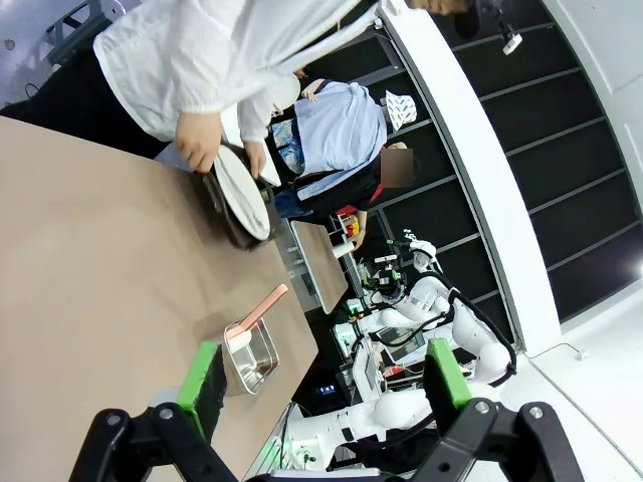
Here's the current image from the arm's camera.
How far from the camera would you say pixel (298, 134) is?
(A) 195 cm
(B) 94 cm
(A) 195 cm
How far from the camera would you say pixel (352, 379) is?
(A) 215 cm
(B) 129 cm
(A) 215 cm
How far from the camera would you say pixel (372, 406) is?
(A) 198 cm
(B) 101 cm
(B) 101 cm
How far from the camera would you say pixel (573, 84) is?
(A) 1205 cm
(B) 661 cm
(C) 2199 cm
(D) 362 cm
(D) 362 cm
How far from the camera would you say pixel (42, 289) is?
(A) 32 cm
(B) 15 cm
(A) 32 cm
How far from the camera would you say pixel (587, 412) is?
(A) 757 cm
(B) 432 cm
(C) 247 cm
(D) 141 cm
(C) 247 cm
